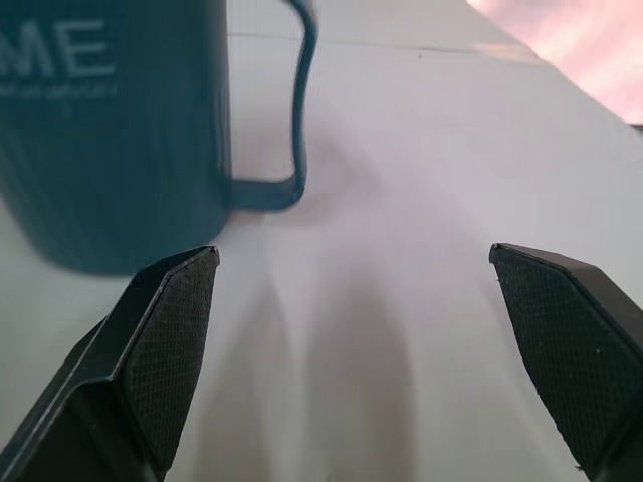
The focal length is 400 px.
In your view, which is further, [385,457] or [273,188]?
[273,188]

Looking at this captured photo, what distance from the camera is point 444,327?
0.13 metres

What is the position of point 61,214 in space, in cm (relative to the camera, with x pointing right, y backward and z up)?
(-7.1, -11.0, 0.7)

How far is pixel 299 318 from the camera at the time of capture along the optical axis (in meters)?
0.13

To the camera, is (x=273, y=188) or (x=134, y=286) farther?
(x=273, y=188)

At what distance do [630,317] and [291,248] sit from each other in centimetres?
10.6

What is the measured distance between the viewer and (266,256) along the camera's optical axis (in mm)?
146

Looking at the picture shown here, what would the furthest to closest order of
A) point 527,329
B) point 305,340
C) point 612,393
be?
point 305,340 > point 527,329 > point 612,393

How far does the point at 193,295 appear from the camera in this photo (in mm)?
83

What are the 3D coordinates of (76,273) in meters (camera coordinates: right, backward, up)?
(-0.079, -0.130, -0.011)

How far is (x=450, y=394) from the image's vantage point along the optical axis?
0.12 metres

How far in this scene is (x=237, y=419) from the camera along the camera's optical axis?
4.13 inches

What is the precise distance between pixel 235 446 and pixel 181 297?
48mm

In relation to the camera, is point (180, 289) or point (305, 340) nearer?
point (180, 289)

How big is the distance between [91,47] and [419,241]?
0.12m

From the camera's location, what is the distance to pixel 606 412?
63 mm

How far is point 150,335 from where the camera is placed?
0.06 meters

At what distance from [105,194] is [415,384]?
10.3 centimetres

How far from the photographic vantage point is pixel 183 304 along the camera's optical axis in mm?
77

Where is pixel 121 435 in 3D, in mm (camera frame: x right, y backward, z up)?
(-30, -59, -29)

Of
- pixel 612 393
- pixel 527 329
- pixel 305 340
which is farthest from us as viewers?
pixel 305 340

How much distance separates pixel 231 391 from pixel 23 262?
0.09 metres

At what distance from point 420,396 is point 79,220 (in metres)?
0.11
